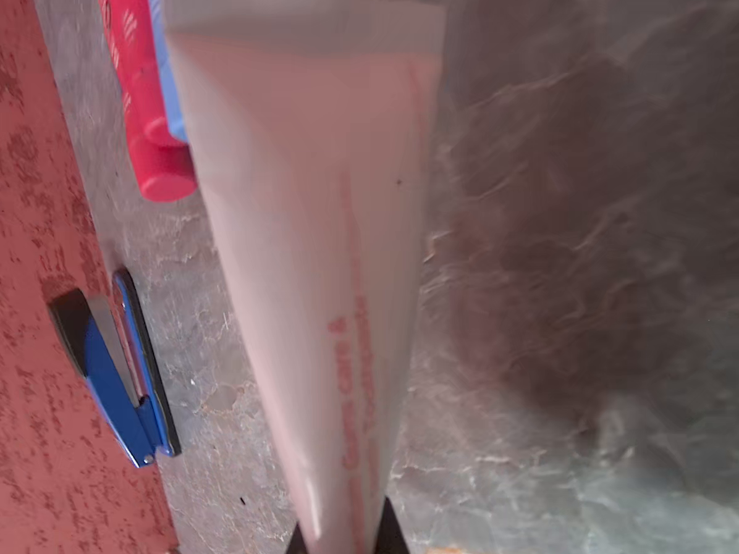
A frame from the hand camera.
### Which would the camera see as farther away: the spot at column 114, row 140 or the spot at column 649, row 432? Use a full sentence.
Given the spot at column 114, row 140 and the spot at column 649, row 432, the farther one from the lens is the spot at column 114, row 140.

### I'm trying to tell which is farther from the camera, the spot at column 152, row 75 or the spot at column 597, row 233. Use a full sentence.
Of the spot at column 152, row 75 and the spot at column 597, row 233, the more remote from the camera is the spot at column 152, row 75.

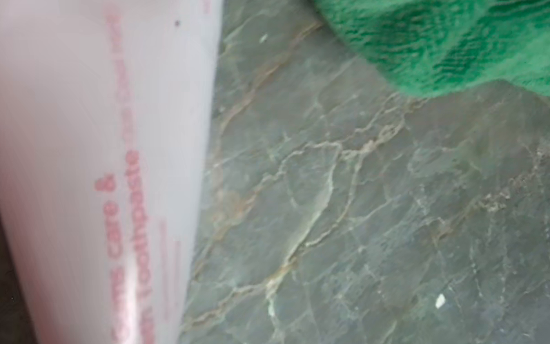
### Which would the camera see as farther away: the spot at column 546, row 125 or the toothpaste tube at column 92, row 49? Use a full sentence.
Given the spot at column 546, row 125 and the toothpaste tube at column 92, row 49, the farther one from the lens is the spot at column 546, row 125.

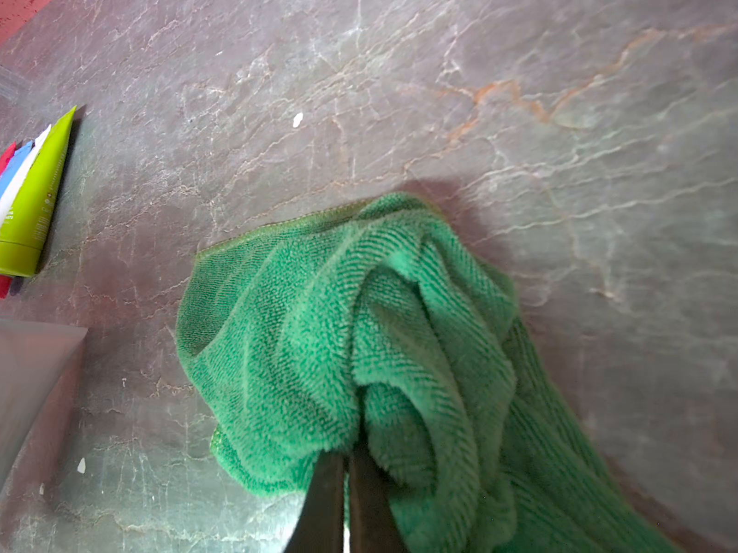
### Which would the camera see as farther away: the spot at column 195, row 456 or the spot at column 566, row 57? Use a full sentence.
Given the spot at column 195, row 456 and the spot at column 566, row 57, the farther one from the lens is the spot at column 195, row 456.

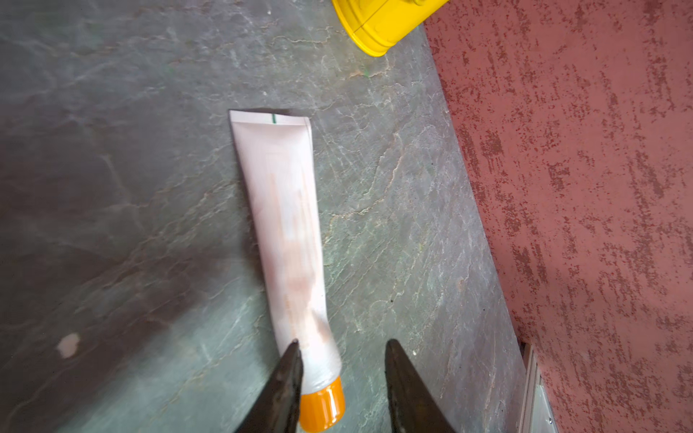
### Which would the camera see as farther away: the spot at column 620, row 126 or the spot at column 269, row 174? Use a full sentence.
Given the spot at column 620, row 126 and the spot at column 269, row 174, the farther one from the lens is the spot at column 620, row 126.

